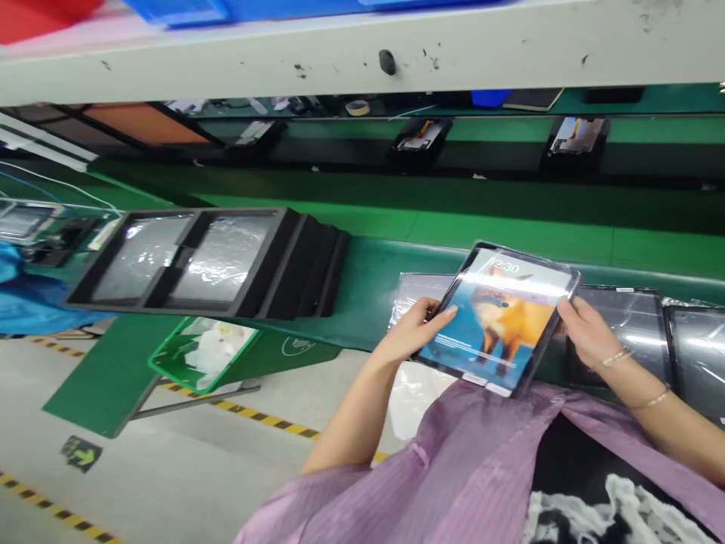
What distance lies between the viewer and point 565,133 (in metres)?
0.503

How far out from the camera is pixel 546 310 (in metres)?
0.255

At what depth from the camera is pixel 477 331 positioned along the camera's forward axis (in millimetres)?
296

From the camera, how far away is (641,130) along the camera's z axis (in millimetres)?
399

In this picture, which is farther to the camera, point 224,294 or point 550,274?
point 224,294

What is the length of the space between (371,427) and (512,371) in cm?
18.7

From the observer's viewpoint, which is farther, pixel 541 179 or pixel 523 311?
pixel 541 179

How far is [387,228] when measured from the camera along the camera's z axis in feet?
2.229

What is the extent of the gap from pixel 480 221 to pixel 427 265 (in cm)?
20.2

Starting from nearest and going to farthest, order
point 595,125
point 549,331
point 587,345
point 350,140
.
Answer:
point 587,345 < point 549,331 < point 595,125 < point 350,140

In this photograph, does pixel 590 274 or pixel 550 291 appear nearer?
pixel 550 291

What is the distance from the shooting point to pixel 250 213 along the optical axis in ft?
2.153

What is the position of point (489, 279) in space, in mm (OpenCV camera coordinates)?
(167, 14, 299)

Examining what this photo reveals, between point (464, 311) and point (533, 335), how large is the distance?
10.2 centimetres

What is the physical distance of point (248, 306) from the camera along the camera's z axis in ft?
1.853

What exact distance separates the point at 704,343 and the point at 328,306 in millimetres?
778

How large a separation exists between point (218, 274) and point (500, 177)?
0.710 meters

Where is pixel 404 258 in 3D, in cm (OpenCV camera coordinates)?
(10.0, -4.4, 62.3)

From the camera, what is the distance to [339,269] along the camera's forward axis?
2.297ft

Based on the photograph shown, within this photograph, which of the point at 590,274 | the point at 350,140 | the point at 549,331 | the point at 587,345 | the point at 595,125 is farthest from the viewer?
the point at 350,140

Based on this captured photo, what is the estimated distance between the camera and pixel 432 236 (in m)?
0.607

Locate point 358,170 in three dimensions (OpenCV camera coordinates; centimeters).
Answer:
(-0.8, -42.2, 83.1)

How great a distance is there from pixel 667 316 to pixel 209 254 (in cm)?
93.4
